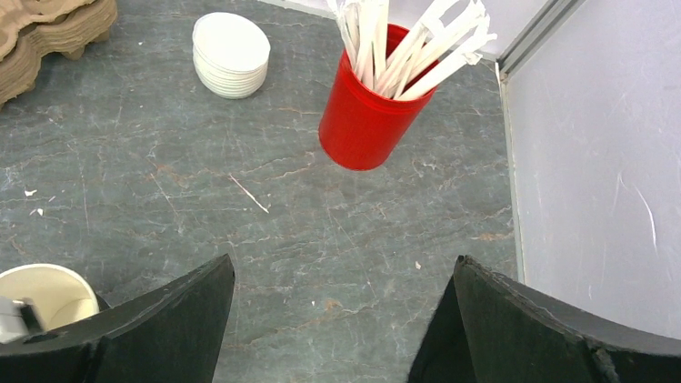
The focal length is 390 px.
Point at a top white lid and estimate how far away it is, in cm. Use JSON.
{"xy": [229, 40], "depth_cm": 48.0}
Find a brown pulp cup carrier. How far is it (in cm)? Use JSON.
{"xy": [15, 29], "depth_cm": 39.0}
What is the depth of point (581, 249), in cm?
48.3
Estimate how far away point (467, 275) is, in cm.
13.4
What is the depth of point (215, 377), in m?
0.408
